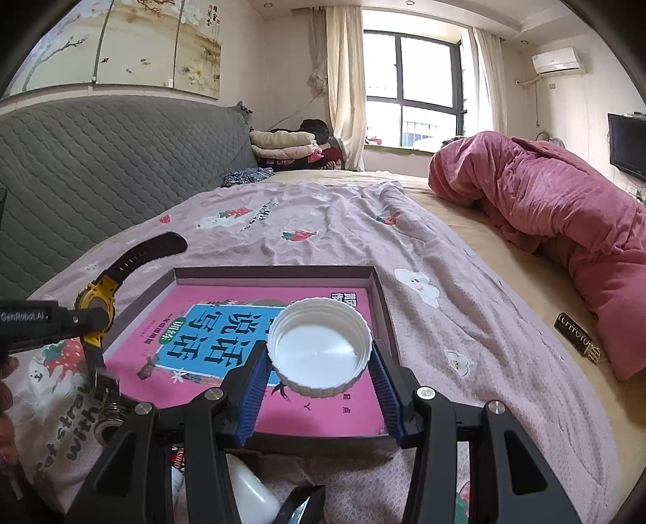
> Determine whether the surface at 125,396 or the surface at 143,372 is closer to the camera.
The surface at 125,396
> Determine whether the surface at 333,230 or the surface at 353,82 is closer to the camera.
The surface at 333,230
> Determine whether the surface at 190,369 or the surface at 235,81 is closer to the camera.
The surface at 190,369
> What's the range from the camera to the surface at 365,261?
About 39.8 centimetres
